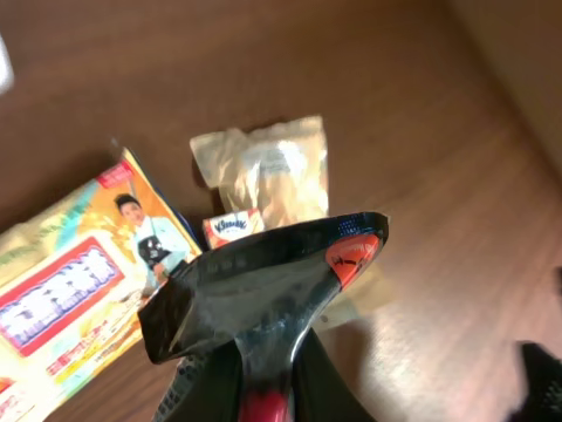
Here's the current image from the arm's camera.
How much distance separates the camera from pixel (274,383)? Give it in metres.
about 0.074 metres
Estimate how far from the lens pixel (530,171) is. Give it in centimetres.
about 70.0 centimetres
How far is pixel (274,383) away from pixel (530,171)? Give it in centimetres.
about 78.3 centimetres
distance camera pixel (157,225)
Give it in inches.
about 12.1 inches
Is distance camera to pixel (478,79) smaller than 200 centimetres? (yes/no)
yes
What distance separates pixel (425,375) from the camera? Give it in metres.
about 0.440 metres
